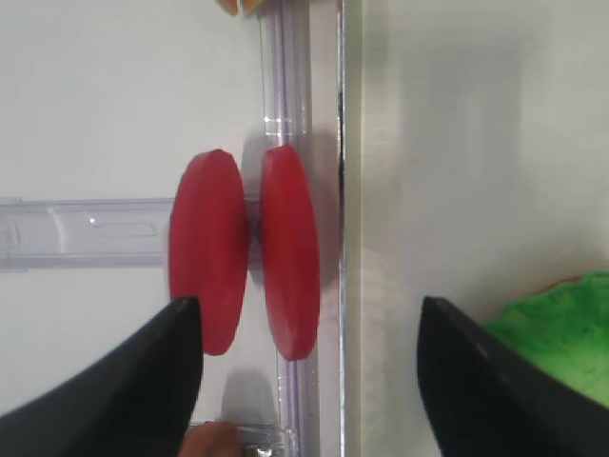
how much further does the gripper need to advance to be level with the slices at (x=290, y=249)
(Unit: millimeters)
35 millimeters forward.
